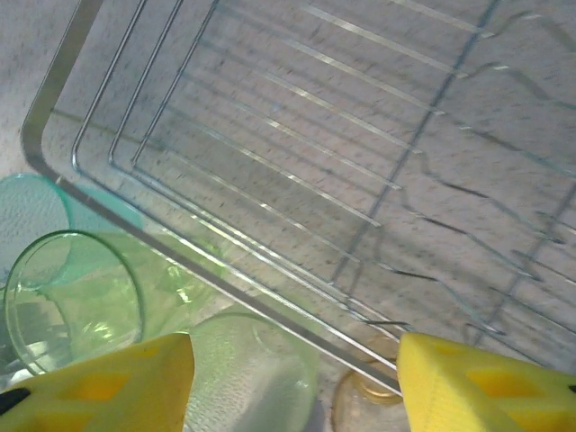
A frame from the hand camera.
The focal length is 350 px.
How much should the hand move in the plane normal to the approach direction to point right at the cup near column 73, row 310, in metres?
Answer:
left by 0.157 / down by 0.097
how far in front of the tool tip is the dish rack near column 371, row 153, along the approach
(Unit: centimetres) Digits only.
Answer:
21.1
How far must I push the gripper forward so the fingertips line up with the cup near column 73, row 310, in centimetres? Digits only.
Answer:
12.6
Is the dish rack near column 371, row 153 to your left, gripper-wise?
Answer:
No
